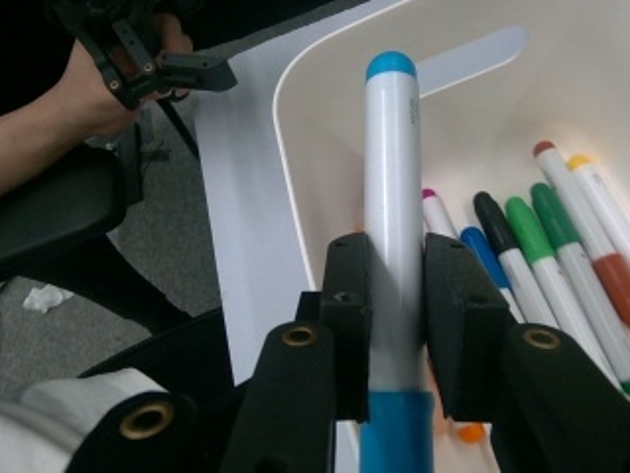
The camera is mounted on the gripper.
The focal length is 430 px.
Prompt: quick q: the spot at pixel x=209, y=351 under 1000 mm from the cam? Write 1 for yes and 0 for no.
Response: 1

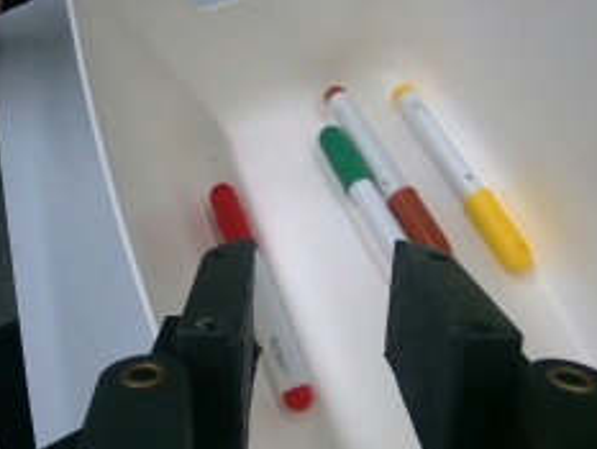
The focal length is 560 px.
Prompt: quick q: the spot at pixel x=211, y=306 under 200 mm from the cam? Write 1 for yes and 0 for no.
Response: 1

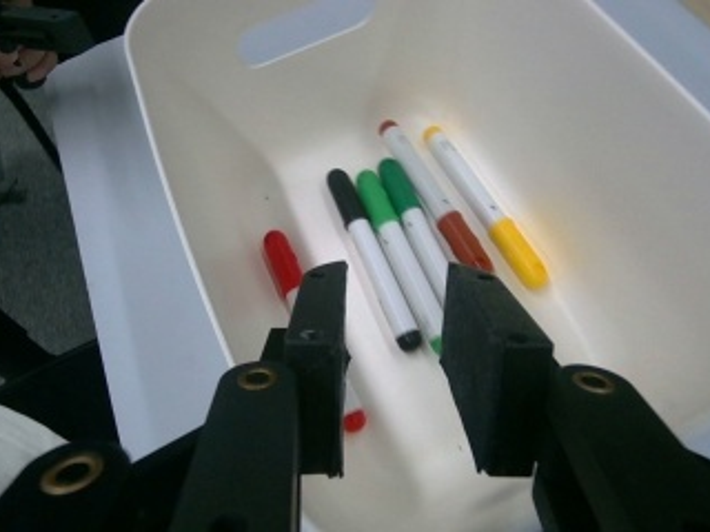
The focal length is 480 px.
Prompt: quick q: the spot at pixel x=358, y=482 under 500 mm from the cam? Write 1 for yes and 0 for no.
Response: 1

